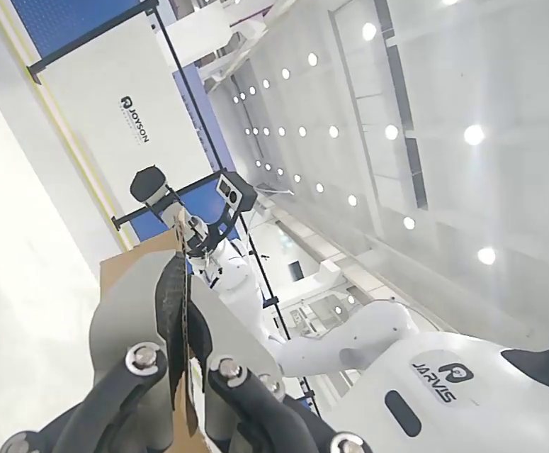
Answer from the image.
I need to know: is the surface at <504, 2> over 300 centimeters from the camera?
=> yes
